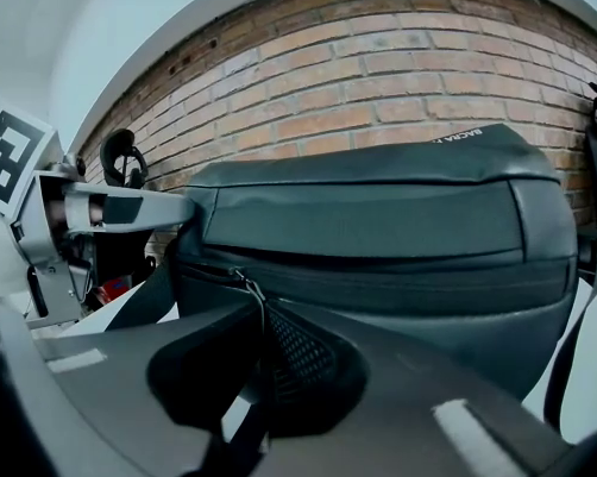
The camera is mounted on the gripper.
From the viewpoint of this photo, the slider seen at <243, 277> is 118 millimetres away.
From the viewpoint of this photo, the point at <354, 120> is 353 millimetres away.
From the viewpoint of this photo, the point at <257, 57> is 323 millimetres away.
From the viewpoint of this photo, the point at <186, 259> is 131 millimetres away.
